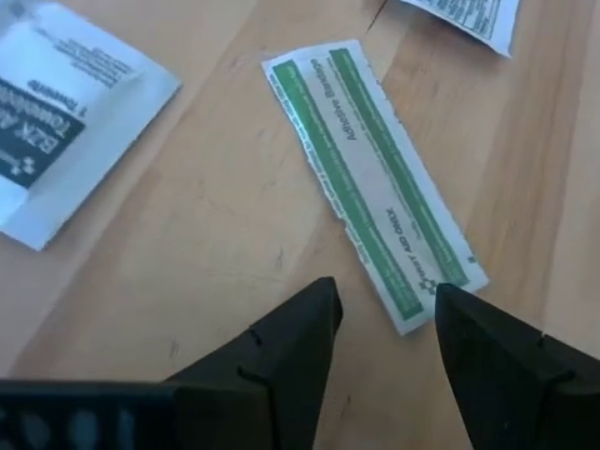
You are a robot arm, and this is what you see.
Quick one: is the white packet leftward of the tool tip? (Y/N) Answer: Y
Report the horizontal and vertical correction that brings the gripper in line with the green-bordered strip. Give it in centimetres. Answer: 0.3 to the left / 3.4 up
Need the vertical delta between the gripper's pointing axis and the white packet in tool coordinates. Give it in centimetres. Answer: 4.8 up
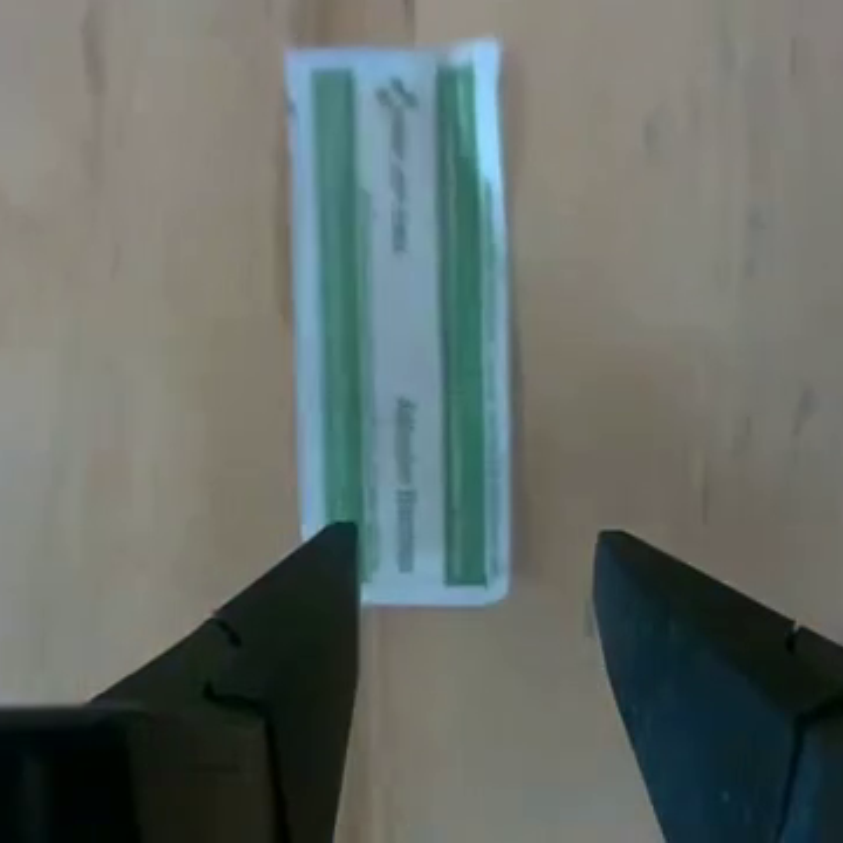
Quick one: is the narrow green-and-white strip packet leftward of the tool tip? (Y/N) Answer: Y
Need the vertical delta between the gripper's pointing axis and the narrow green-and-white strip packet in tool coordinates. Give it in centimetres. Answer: 3.0 up
